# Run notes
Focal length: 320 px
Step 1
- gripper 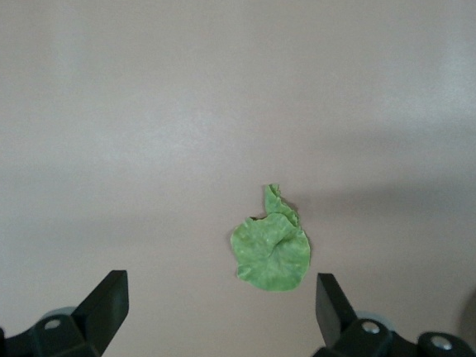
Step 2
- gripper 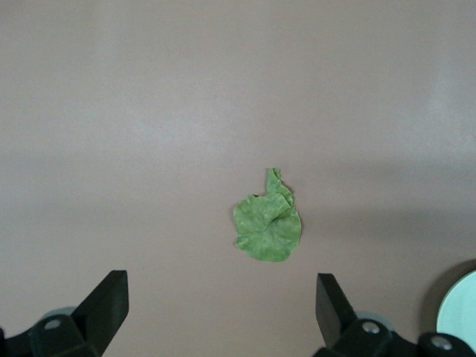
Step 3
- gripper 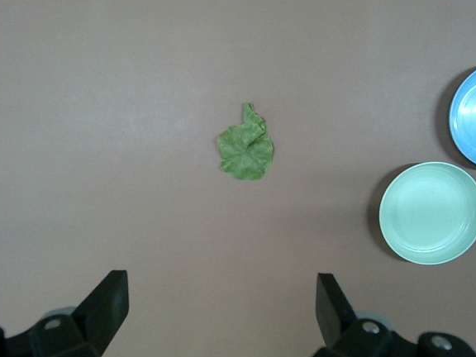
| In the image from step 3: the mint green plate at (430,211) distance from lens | 617 millimetres |
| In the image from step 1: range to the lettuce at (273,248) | 421 millimetres |
